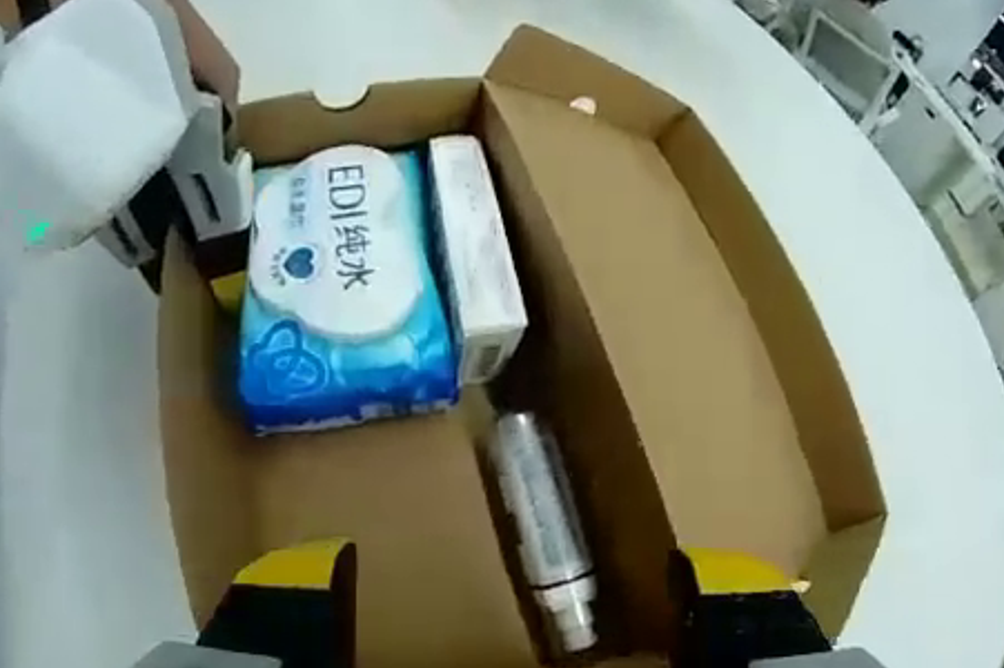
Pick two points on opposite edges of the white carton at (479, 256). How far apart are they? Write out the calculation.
Real size ~ 3.0 cm
Edges: (443, 263), (509, 252)
Apparent size = sqrt((509 - 443)**2 + (263 - 252)**2) = 67 px
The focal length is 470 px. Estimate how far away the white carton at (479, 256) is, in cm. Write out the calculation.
Distance from the camera = focal length * real size / apparent size = 470 * 3.0 / 67 = 21.0 cm
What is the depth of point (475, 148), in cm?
23.4
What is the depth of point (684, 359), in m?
0.191
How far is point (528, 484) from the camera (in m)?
0.199
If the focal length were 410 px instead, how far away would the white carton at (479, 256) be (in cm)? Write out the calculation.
Distance from the camera = focal length * real size / apparent size = 410 * 3.0 / 67 = 18.4 cm
